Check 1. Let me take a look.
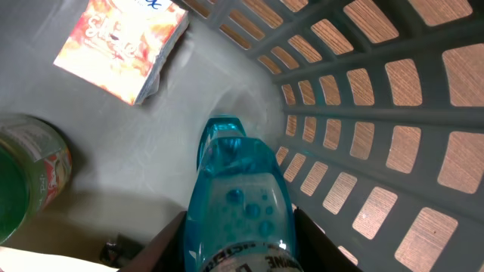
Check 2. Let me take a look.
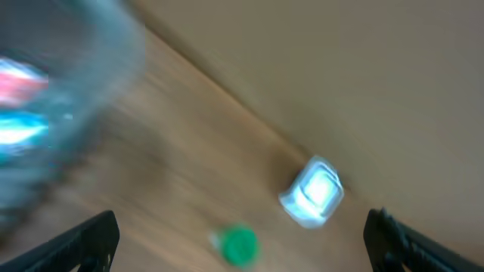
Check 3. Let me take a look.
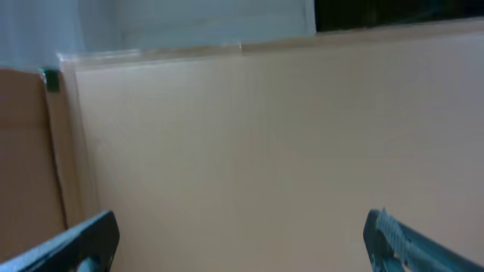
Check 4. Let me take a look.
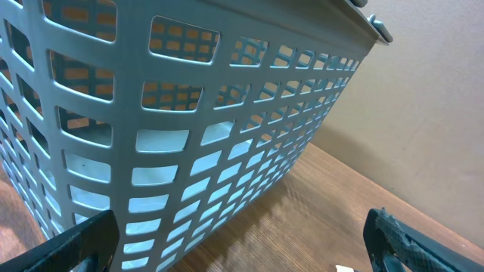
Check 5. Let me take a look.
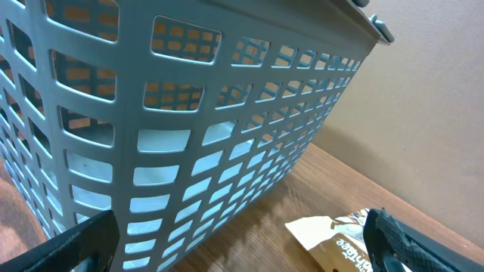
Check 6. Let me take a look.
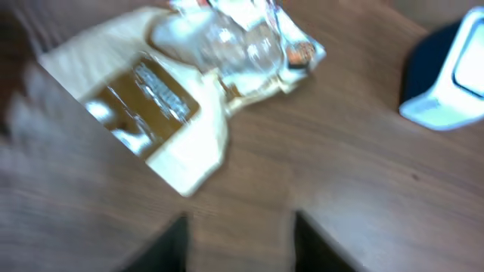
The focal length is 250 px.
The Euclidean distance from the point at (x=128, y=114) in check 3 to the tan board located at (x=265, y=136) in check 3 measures 40.6 cm.
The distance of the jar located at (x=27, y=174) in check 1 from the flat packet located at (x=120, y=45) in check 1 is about 8.5 cm.
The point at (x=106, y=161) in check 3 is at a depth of 75.0 cm.
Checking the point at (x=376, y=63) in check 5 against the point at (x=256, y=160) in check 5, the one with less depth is the point at (x=256, y=160) in check 5.
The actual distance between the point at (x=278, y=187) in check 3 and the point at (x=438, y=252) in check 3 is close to 64.3 cm.
